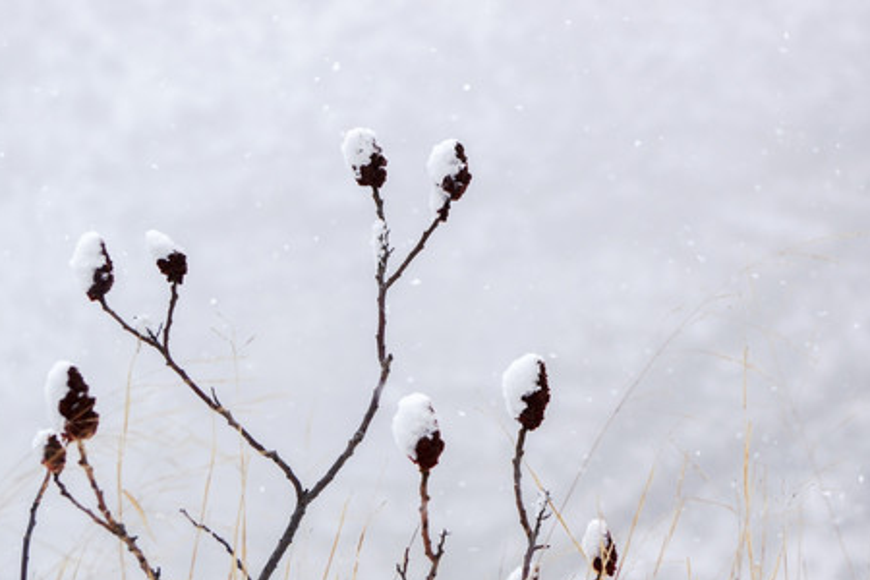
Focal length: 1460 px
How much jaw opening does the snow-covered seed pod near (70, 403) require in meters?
0.07 m.
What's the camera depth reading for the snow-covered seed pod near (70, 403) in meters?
2.44 m.
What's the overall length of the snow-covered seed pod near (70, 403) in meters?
0.14 m.
